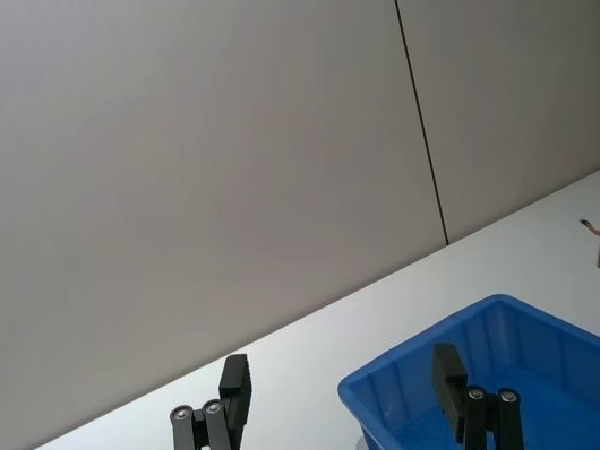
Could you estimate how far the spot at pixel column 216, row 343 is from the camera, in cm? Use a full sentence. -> Looking through the camera, the spot at pixel column 216, row 343 is about 57.6 cm away.
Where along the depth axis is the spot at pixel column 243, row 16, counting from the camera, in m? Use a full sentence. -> Measured from the camera, the spot at pixel column 243, row 16 is 0.504 m away.
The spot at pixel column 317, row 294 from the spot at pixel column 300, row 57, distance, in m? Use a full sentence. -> The segment joining the spot at pixel column 317, row 294 and the spot at pixel column 300, row 57 has a length of 0.311 m.
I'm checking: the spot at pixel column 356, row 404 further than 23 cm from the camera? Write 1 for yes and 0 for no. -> 1
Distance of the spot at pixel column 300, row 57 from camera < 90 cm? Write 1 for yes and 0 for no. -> 1
